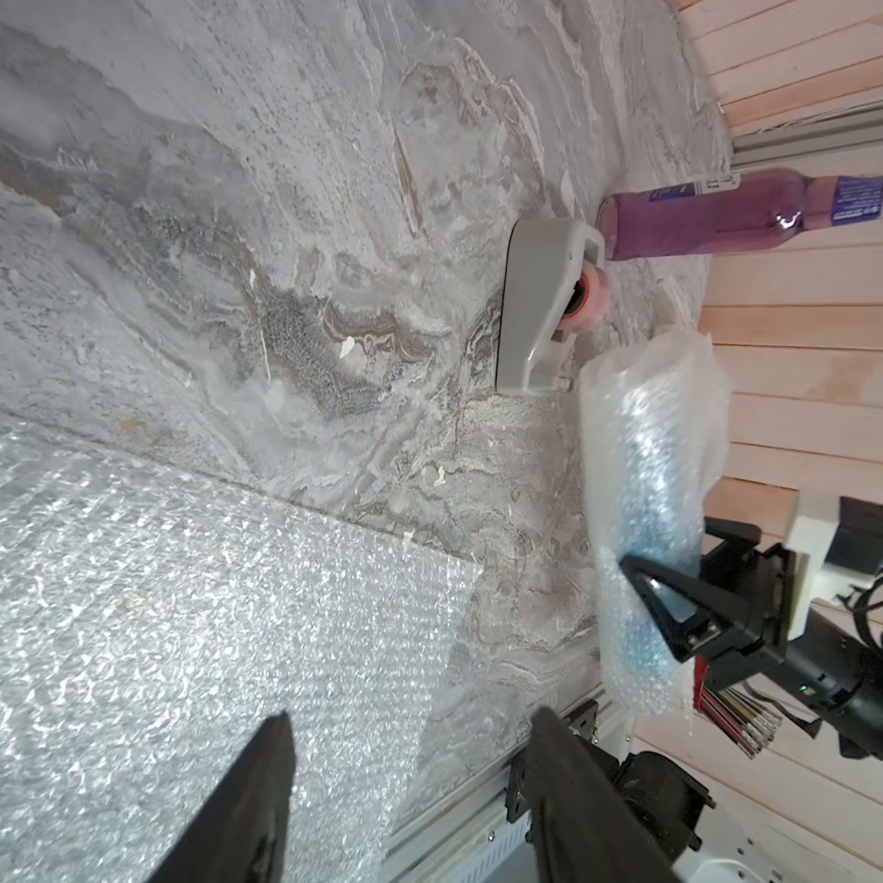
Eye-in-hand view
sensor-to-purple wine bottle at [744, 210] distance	370 mm
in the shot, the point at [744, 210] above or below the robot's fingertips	above
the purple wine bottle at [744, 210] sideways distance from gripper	right by 250 mm
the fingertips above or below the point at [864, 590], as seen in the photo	below
